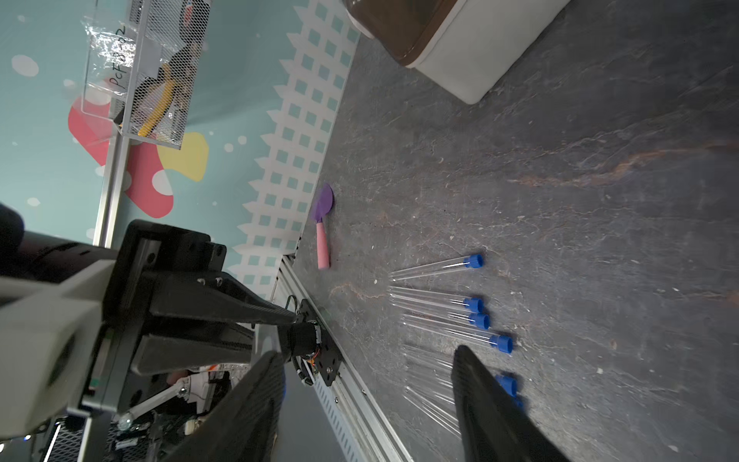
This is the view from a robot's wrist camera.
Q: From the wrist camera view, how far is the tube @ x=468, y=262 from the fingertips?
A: ~26.2 centimeters
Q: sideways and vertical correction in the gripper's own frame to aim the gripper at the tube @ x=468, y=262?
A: 12.8 centimeters right, 9.6 centimeters down
